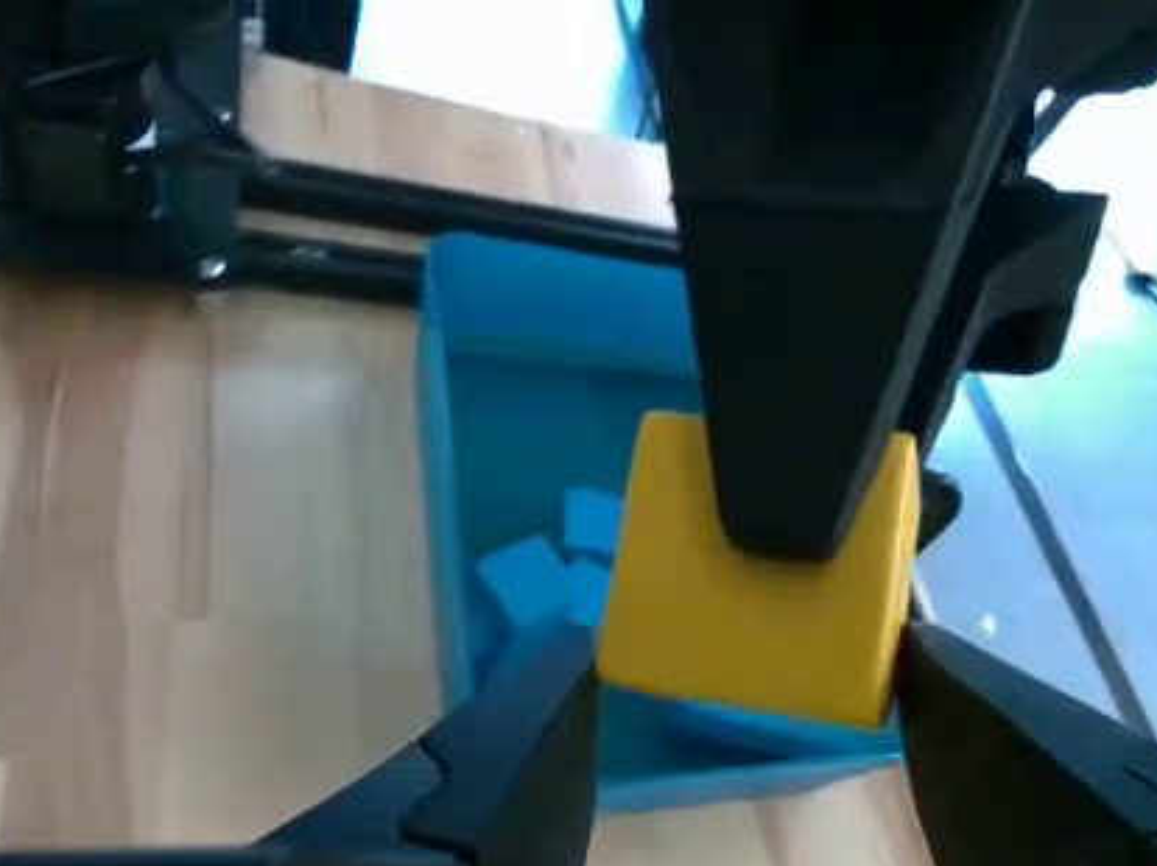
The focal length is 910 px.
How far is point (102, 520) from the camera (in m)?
0.338
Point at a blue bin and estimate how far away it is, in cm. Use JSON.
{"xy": [557, 325], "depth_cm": 46.2}
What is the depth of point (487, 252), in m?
0.420
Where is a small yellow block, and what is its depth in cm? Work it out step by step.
Location: (755, 632)
Endpoints: (620, 541), (910, 584)
Apparent size = sqrt((910 - 620)**2 + (584 - 541)**2) = 293 px
Physical size ~ 3.1 cm
Distance = focal length * physical size / apparent size = 910 * 3.1 / 293 = 9.6 cm
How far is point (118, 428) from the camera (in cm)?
36.1
